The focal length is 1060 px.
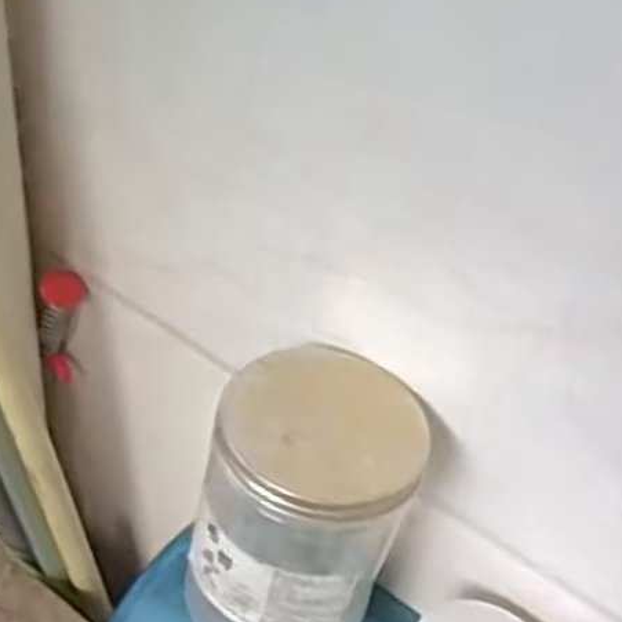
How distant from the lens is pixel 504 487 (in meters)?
0.512

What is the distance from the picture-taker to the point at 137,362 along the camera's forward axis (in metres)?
0.648

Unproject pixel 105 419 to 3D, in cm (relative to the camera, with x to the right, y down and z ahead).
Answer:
(-14.0, 7.4, 70.7)

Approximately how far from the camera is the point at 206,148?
1.708 ft

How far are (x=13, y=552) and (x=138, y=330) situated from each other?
196mm

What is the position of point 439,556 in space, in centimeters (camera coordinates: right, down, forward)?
(6.7, 13.1, 56.7)

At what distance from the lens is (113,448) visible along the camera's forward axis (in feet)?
2.373

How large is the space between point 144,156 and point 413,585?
0.275m

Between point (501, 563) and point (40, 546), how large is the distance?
316mm

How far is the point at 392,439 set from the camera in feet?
1.565

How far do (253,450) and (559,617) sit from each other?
0.599ft

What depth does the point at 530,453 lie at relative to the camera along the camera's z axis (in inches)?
19.47

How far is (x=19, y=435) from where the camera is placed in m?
0.606

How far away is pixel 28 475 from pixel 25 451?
0.067ft

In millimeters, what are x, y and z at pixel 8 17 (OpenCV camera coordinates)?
(-153, -148, 531)

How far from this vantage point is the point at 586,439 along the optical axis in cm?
47.3

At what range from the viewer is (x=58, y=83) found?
0.549 meters

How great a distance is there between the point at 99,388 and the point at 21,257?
130 millimetres
